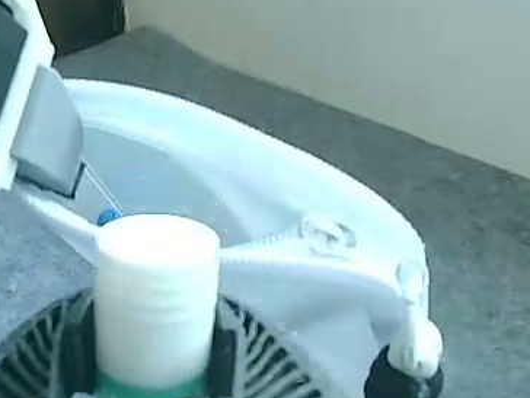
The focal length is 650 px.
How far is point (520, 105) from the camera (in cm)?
46.7
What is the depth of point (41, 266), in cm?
42.7
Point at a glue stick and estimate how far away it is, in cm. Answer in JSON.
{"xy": [157, 258], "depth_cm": 10.4}
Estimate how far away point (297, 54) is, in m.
0.613
